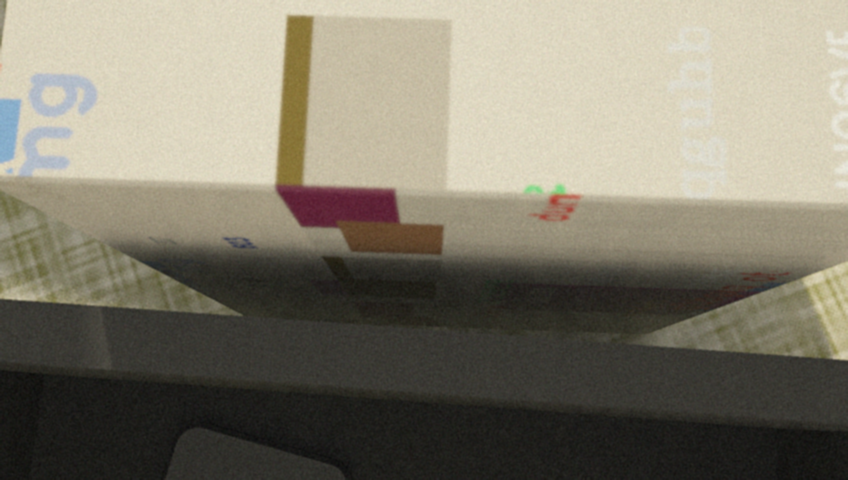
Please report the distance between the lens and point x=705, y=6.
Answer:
14.1cm.
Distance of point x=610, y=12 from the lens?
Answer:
14.1cm.
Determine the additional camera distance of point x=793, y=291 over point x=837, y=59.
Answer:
20.8cm.
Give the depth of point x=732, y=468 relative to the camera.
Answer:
33.2cm.
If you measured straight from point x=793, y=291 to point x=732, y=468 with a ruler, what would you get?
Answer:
7.2cm.
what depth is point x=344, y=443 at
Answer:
33.5cm.
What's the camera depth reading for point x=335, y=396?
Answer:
33.8cm.
